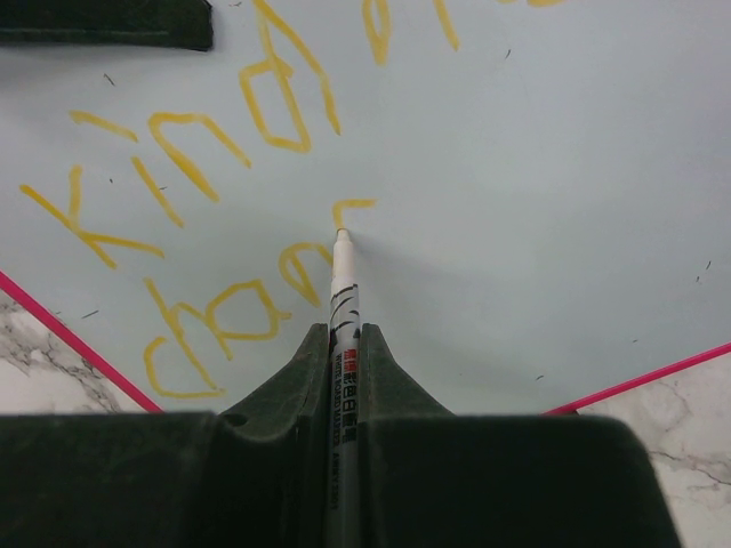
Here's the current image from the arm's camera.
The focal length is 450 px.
> What's the depth of the spot at (266, 307) in this frame?
20.0 cm
> What's the depth of the spot at (337, 435) in this frame?
10.4 cm
> What's the depth of the white marker at (342, 280) in this frame?
15.8 cm
> What's the depth of the spot at (342, 133) in this frame?
16.2 cm
> What's the depth of the spot at (656, 411) in this frame?
26.0 cm
> What's the depth of the spot at (713, 437) in this frame?
25.3 cm
> Which is closer to the camera if you compare the spot at (207, 492) and the spot at (295, 152)?
the spot at (207, 492)
> how far is it the spot at (207, 492) to the white marker at (342, 280)
11.9 cm
